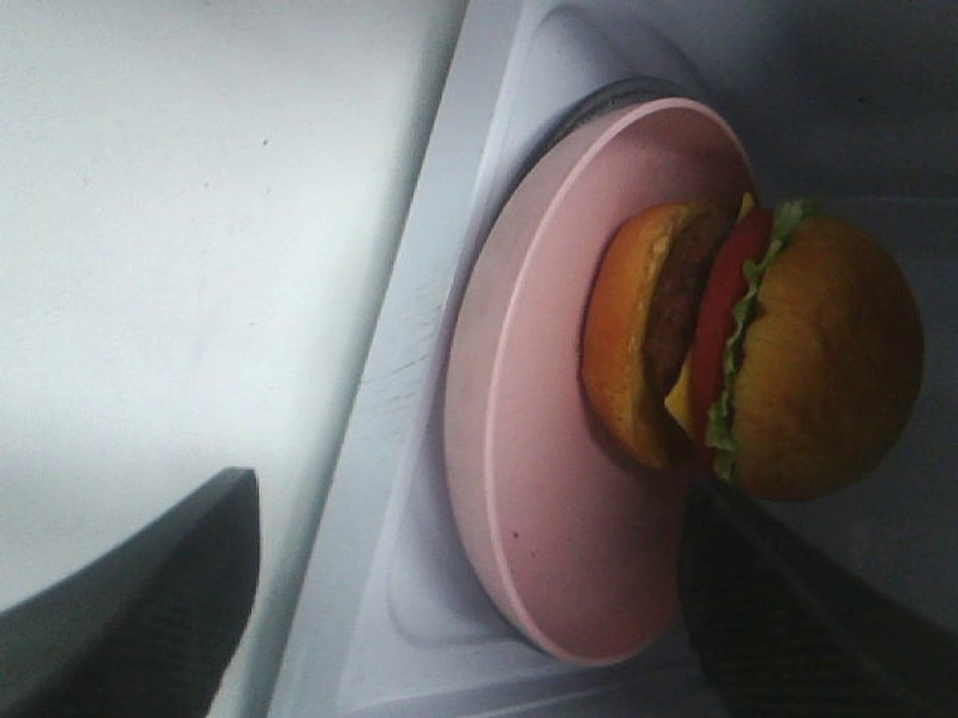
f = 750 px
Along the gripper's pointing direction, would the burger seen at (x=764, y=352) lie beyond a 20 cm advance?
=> no
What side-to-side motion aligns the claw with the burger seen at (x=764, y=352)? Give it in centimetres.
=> 9 cm to the right
